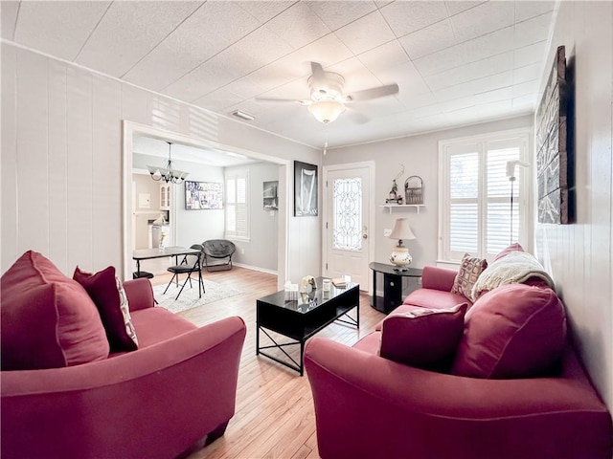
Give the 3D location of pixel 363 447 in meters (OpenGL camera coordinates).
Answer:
(0.24, -0.94, -1.19)

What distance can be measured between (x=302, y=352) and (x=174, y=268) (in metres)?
2.97

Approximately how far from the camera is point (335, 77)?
7.89 ft

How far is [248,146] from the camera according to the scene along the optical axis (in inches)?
148

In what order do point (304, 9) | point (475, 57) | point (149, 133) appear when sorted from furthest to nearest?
point (149, 133) > point (475, 57) > point (304, 9)

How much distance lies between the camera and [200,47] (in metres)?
2.05

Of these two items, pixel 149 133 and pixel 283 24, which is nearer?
pixel 283 24

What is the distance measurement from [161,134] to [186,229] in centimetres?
381

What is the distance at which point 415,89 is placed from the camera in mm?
2691

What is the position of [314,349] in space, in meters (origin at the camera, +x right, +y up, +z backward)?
(0.04, -0.57, -1.33)

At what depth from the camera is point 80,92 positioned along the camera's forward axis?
92.6 inches

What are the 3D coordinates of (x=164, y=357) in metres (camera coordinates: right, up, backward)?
(-0.65, -0.59, -1.28)

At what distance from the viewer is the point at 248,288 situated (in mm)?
4965

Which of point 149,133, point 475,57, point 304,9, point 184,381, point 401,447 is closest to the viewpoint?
point 401,447

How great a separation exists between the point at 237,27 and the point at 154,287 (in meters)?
4.53

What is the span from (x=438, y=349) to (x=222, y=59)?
2.44 metres

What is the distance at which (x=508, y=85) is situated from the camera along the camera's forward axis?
2609mm

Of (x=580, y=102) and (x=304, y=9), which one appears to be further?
(x=304, y=9)

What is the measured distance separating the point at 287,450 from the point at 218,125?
3262 millimetres

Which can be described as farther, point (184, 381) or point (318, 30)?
point (318, 30)

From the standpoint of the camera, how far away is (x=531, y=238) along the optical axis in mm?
3258

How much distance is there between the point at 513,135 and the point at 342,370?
3646 mm

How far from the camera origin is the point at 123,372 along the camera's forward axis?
114 cm
